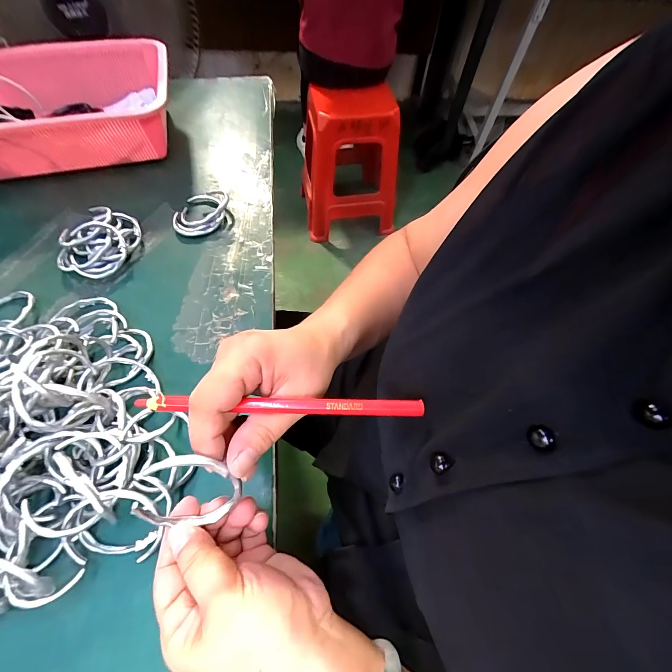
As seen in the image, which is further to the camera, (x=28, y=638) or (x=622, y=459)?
(x=28, y=638)

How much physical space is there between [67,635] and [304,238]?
133.9cm

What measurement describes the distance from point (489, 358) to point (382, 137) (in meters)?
1.169

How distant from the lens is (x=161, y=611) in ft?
0.564

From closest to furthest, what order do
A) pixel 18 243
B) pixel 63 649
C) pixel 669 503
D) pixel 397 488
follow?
pixel 669 503, pixel 397 488, pixel 63 649, pixel 18 243

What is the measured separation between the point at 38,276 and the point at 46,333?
0.345ft

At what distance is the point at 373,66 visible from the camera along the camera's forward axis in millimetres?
1154

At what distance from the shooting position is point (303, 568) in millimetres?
202

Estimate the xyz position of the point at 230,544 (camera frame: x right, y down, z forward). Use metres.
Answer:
(-0.069, 0.137, 0.207)

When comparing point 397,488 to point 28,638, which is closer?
point 397,488

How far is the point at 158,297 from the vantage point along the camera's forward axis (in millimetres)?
357

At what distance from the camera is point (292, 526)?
75.1 centimetres

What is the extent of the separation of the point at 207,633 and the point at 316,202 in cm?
132.9

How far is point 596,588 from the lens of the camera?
11.8cm

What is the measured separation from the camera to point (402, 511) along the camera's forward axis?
0.619 feet

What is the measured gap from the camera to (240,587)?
6.45 inches

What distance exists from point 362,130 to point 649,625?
3.981ft

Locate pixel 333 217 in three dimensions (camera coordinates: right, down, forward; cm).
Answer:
(-1.0, -50.0, 133.8)

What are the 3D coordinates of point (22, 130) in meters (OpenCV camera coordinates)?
(-0.376, -0.247, 0.380)

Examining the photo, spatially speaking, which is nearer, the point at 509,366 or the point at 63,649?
the point at 509,366

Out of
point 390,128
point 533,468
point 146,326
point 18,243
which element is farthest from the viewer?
point 390,128

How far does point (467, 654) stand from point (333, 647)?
0.067 m

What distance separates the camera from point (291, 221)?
1.593m
